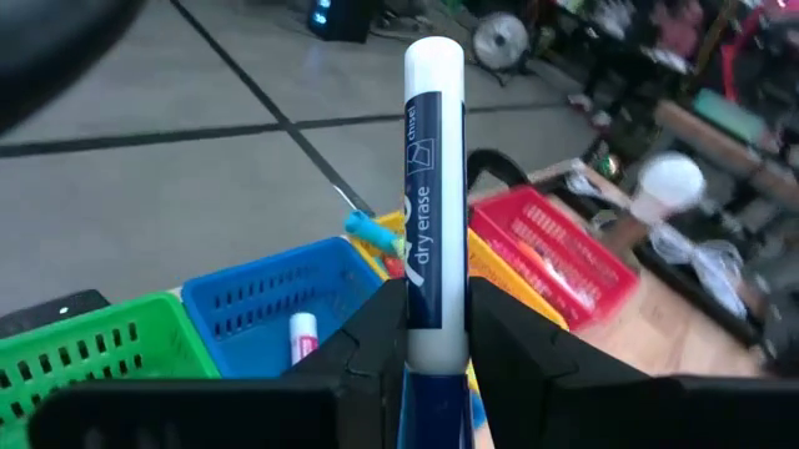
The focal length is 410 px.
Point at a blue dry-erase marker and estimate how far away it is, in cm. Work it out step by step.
Location: (440, 407)
Edges: (406, 243), (465, 243)
Size in pixels = 465 - 406 = 59 px
Physical size ≈ 1.5 cm
Depth = focal length × physical size / size in pixels = 410 × 1.5 / 59 = 10.4 cm
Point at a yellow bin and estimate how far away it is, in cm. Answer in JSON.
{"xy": [490, 267], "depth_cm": 34.3}
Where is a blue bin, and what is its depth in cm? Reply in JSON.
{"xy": [317, 280], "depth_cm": 29.2}
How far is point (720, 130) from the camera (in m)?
1.523
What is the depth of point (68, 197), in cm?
130.1
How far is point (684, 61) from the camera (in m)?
3.130
